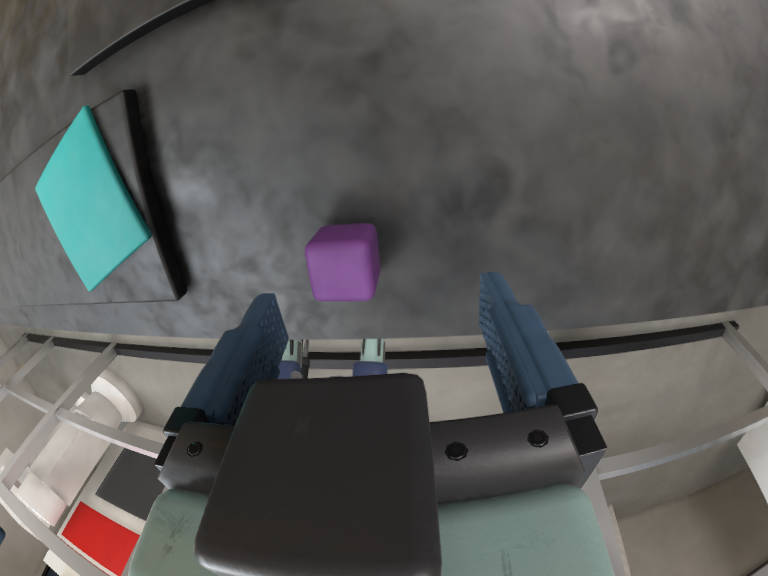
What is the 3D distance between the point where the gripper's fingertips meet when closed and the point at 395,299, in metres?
0.09

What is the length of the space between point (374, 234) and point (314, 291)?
5.1 cm

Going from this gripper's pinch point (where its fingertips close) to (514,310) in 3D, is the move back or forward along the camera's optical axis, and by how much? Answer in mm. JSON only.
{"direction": "back", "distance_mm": 40}

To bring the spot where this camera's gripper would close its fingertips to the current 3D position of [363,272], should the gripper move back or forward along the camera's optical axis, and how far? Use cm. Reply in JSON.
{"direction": "forward", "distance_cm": 3.6}

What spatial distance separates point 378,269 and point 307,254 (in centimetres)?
5.0

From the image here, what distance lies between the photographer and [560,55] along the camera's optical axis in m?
0.15

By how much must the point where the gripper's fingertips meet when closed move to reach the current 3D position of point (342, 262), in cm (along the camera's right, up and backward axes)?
(-2.1, 2.4, -3.3)

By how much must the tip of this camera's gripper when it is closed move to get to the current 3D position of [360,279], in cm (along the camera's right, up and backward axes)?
(-1.1, 1.4, -3.8)

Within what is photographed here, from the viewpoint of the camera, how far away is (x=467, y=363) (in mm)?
1237

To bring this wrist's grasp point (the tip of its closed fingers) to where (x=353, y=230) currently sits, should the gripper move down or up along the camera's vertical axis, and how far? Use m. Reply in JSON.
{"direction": "up", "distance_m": 0.045}

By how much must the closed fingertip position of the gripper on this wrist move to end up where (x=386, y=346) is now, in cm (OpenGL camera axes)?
(1.2, -21.7, -113.8)

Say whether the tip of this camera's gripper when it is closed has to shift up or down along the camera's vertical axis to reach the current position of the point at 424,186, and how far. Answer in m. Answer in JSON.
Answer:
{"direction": "up", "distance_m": 0.073}

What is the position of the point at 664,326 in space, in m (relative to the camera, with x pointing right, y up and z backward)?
(1.236, -0.170, -1.126)

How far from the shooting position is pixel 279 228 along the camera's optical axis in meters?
0.23

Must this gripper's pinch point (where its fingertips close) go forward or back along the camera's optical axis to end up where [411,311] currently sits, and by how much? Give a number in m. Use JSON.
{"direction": "forward", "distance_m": 0.092}

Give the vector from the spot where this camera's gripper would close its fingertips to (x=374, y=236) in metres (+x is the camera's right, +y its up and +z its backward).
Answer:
(-0.003, 0.041, -0.049)

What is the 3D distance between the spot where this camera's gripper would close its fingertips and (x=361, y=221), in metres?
0.08

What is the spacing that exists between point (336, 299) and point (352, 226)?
47mm

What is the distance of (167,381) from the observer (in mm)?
1605

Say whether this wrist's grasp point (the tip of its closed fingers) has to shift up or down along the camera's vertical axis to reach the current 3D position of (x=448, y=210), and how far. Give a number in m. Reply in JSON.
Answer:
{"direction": "up", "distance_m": 0.059}
